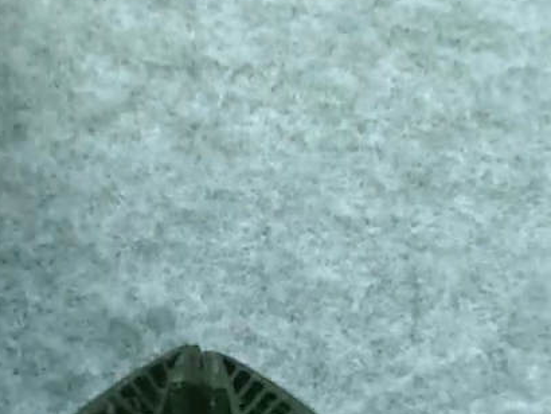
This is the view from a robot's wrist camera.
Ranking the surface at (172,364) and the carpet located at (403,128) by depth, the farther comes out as the carpet located at (403,128).
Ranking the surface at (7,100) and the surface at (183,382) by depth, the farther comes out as the surface at (7,100).
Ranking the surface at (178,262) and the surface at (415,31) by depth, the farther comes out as the surface at (415,31).
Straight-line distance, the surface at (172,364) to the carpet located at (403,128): nine centimetres.
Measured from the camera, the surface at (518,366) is fifteen centimetres away.
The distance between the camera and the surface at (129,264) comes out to fourteen centimetres.
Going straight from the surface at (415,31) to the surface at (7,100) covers eleven centimetres.
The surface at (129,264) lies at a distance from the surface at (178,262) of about one centimetre.
